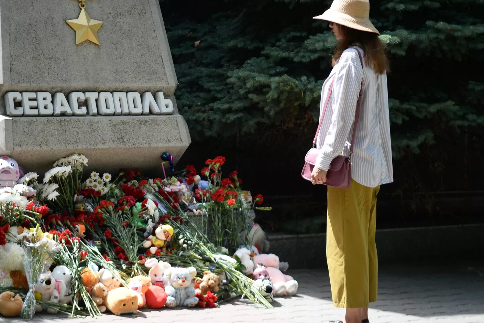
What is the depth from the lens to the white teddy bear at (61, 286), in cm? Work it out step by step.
Opposite edges: (62, 265), (62, 303)
True size across the line of sight: about 26.3 cm
Size in pixels = 303 - 265 = 38 px
Focal length: about 710 px
Distance = focal length * true size / size in pixels = 710 * 26.3 / 38 = 491.4 cm
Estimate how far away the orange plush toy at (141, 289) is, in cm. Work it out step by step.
Opposite edges: (139, 275), (139, 307)
True size across the line of sight: about 23.0 cm
Size in pixels = 307 - 275 = 32 px
Distance = focal length * true size / size in pixels = 710 * 23.0 / 32 = 510.3 cm
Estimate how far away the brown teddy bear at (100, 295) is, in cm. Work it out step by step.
Opposite edges: (102, 283), (100, 311)
True size across the line of sight: about 19.8 cm
Size in pixels = sqrt((102 - 100)^2 + (311 - 283)^2) = 28 px
Distance = focal length * true size / size in pixels = 710 * 19.8 / 28 = 502.1 cm
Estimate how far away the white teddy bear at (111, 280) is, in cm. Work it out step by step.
Opposite edges: (101, 268), (118, 287)
True size across the line of sight: about 18.0 cm
Size in pixels = sqrt((118 - 101)^2 + (287 - 268)^2) = 25 px
Distance = focal length * true size / size in pixels = 710 * 18.0 / 25 = 511.2 cm
